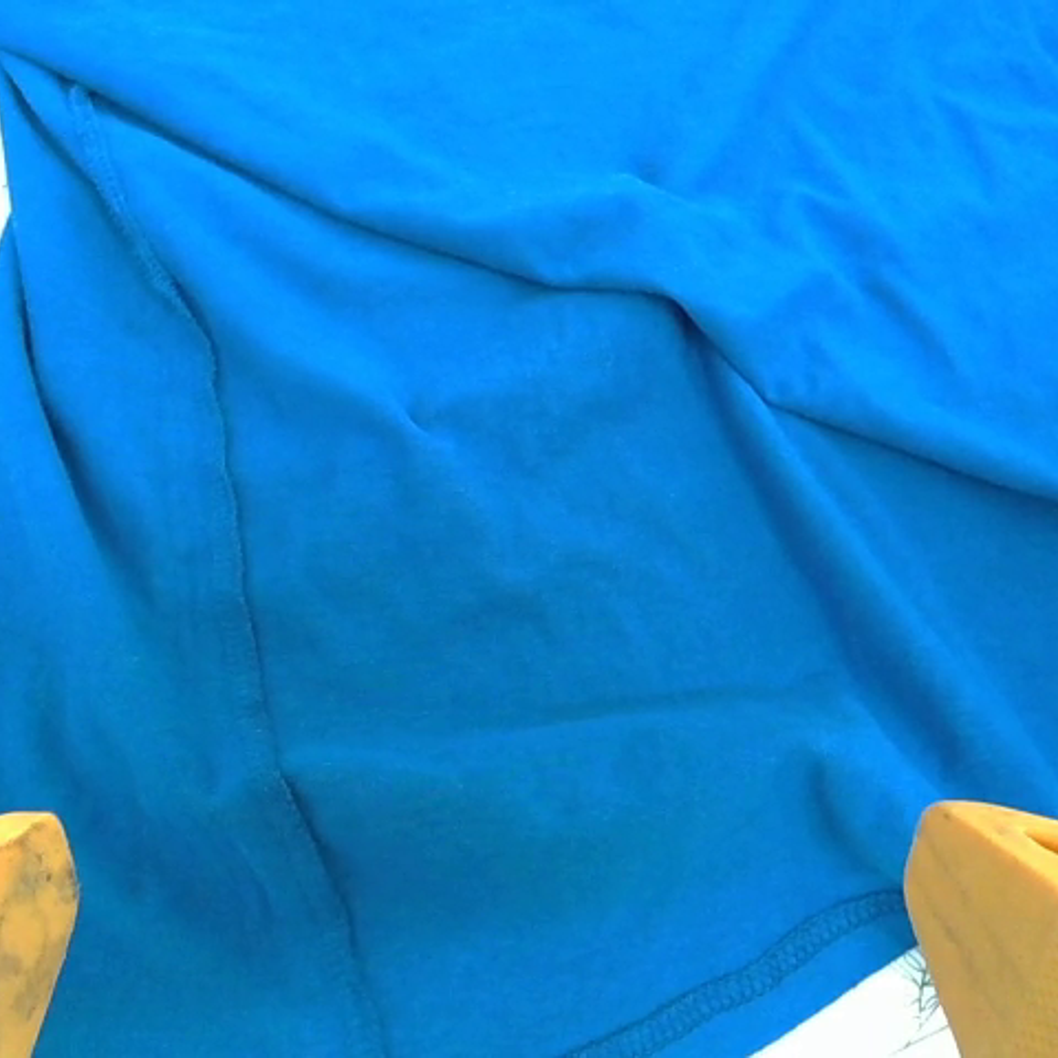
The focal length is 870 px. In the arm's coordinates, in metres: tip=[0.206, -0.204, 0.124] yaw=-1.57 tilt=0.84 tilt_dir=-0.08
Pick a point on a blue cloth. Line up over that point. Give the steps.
Blue cloth: at (545, 549)
Going straight down, the gripper lands at: (447, 871)
Offset right in the picture ≈ 0.025 m
Offset up in the picture ≈ 0.078 m
Picture right, in the arm's axes = (cos(yaw), sin(yaw)) = (cos(-1.57), sin(-1.57)) = (0.001, -1.000)
Picture up, in the arm's axes = (-sin(yaw), cos(yaw)) = (1.000, 0.001)
Move = offset right * picture right + offset up * picture up = 0.025 * (0.001, -1.000) + 0.078 * (1.000, 0.001) = (0.078, -0.025) m
Goal = tip + move = (0.206, -0.204) + (0.078, -0.025) = (0.284, -0.229) m
Length of the move = sqrt(0.078^2 + (-0.025)^2) = 0.082 m
Lined up before moving (within 0.02 m)? 0.082 >= 0.02, so no
